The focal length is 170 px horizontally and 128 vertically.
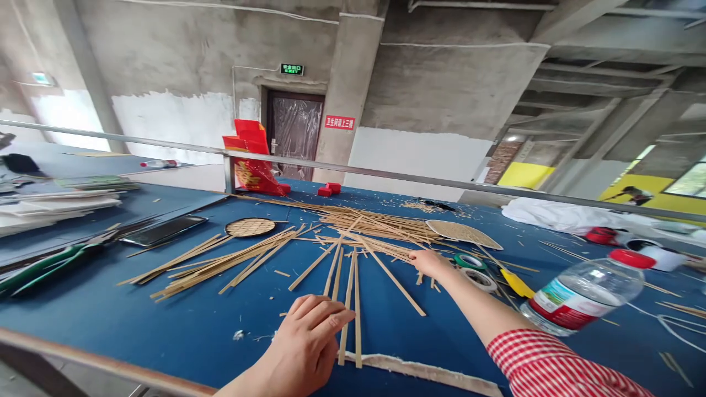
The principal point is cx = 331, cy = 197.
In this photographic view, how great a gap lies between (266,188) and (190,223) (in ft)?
1.204

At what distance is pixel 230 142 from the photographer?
718 millimetres

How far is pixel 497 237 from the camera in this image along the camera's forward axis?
0.752 meters

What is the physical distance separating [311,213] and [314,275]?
0.368m

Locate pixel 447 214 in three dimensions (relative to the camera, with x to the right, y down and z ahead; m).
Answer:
(0.651, 0.130, 0.971)

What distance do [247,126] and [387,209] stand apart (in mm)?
840

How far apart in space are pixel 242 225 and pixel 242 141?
475mm

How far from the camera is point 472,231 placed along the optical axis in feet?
2.404

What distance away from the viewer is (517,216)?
1090 mm

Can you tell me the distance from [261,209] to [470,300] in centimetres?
68.2

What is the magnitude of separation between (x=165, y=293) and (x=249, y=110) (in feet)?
10.469

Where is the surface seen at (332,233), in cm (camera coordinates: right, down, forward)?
(0.2, 15.9, 56.5)

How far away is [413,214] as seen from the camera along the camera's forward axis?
87.3 cm

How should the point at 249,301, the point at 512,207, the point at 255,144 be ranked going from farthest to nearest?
the point at 512,207, the point at 255,144, the point at 249,301

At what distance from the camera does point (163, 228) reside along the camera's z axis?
0.490 m

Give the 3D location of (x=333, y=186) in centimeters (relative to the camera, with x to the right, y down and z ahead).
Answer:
(1.4, -7.9, 103.1)

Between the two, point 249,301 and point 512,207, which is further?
point 512,207

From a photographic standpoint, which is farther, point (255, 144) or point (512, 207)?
point (512, 207)

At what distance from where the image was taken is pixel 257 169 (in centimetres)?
76.5

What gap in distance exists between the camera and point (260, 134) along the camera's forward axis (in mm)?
758

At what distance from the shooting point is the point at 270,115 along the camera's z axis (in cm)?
280.0

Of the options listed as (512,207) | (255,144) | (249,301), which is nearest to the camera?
(249,301)
